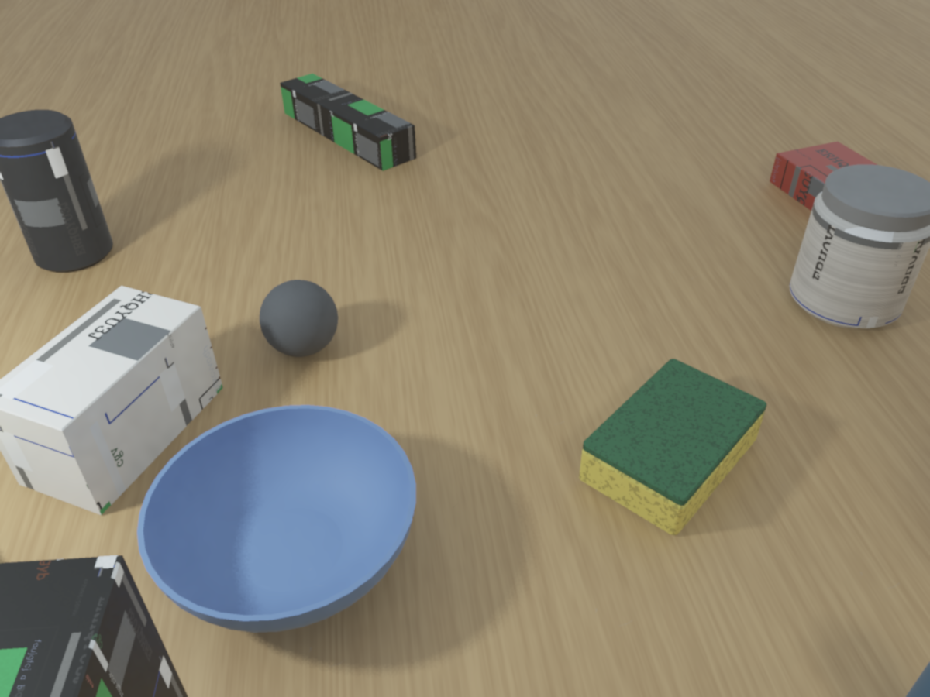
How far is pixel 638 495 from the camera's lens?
46.6 centimetres

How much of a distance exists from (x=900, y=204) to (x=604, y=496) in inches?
11.82

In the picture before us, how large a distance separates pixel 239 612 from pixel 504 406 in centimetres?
22.2

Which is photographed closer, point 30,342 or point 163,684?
point 163,684

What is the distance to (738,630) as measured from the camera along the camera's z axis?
1.373 ft

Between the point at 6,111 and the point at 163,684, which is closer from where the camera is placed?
the point at 163,684

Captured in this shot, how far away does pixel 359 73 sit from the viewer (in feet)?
3.428

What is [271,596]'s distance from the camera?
1.418 feet

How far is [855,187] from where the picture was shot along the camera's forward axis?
0.580 m

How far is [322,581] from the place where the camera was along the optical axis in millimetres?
440

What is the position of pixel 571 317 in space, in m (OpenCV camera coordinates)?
(0.084, -0.024, 0.630)

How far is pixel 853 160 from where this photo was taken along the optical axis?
2.512 ft

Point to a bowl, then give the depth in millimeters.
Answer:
[277, 517], 474 millimeters

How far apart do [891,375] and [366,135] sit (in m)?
0.535

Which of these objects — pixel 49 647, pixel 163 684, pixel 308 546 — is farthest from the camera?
pixel 308 546

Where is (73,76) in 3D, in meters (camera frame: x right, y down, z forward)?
(-0.514, -0.358, 1.047)

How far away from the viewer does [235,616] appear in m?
0.375

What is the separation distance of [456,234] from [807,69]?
60.7 centimetres
